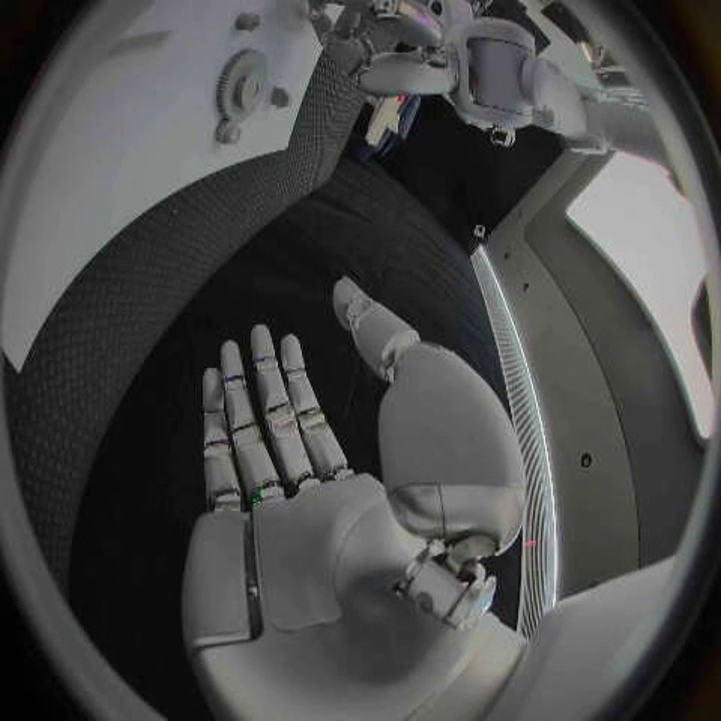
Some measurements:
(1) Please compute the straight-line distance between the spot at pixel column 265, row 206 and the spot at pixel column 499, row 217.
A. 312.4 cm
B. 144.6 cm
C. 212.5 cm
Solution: A.
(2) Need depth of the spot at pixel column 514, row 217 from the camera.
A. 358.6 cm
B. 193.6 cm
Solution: B.
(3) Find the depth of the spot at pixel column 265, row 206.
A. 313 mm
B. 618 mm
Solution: A.
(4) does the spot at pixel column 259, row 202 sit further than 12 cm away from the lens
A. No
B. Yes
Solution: B.
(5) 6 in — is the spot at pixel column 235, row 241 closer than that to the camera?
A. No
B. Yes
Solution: A.
